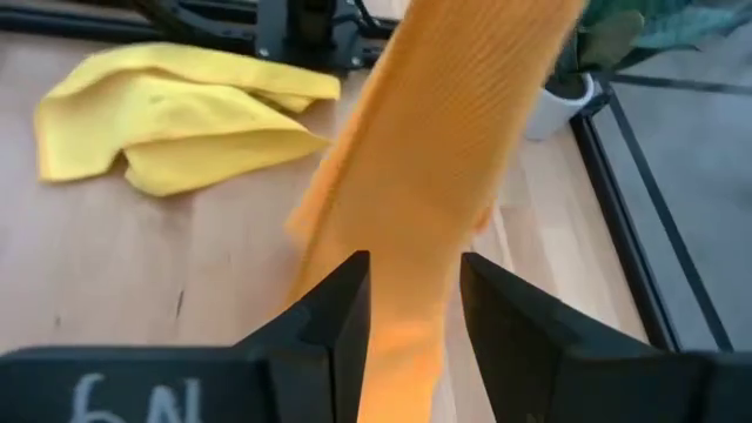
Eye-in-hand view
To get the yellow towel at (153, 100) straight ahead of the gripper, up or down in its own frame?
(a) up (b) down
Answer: (a) up
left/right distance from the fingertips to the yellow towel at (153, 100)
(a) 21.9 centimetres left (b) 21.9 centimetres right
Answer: (a) 21.9 centimetres left
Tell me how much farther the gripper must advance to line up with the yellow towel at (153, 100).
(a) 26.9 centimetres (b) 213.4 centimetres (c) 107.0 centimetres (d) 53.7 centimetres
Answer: (a) 26.9 centimetres
